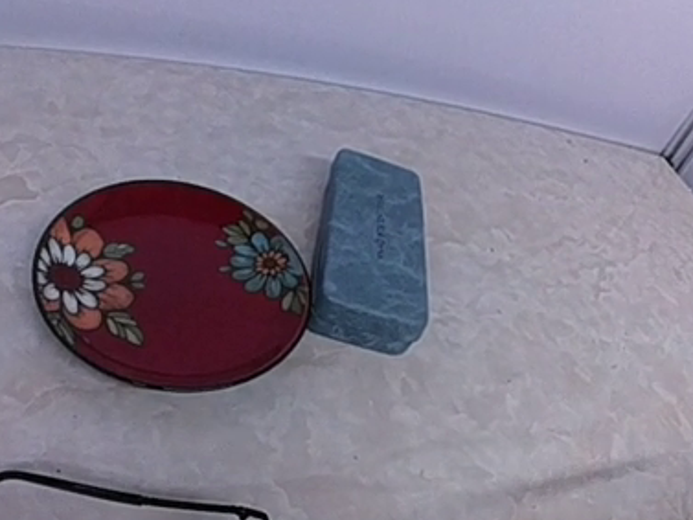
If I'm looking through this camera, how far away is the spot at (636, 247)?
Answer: Maybe 60.2 cm.
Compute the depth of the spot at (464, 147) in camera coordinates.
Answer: I'd estimate 61.8 cm.
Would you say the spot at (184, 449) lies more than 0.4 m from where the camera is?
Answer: No.
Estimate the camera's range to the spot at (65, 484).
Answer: 26.3 cm from the camera.
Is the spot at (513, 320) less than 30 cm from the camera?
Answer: No.
